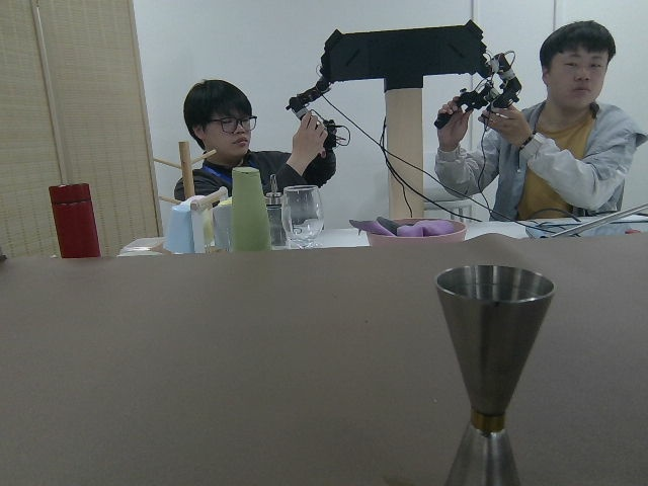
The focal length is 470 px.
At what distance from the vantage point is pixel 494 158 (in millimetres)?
1614

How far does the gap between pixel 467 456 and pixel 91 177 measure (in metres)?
2.019

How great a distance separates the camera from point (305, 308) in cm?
50.8

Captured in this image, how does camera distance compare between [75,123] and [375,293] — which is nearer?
[375,293]

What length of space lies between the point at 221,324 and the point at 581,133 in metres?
1.399

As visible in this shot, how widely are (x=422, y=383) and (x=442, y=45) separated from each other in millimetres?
1123

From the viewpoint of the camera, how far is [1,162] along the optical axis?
5.104ft

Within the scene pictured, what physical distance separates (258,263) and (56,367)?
1.090 ft

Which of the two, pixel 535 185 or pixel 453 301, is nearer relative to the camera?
pixel 453 301

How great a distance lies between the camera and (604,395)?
0.314 metres

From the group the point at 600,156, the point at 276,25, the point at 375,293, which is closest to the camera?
the point at 375,293

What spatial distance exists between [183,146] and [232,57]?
1543 mm

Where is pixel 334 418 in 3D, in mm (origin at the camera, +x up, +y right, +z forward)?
(-113, 7, 307)

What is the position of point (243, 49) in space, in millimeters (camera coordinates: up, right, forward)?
(1026, -422, 2454)

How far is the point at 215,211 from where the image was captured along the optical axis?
897 mm

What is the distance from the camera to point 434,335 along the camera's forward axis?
421 mm

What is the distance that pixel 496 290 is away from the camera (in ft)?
0.694

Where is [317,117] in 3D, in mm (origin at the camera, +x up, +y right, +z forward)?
(368, -20, 1355)

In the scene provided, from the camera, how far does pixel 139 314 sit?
51.6 centimetres

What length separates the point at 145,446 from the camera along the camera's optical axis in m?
0.290

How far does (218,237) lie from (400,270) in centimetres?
41.4

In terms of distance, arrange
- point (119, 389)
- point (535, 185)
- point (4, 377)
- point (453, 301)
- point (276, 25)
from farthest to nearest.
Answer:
point (276, 25) → point (535, 185) → point (4, 377) → point (119, 389) → point (453, 301)
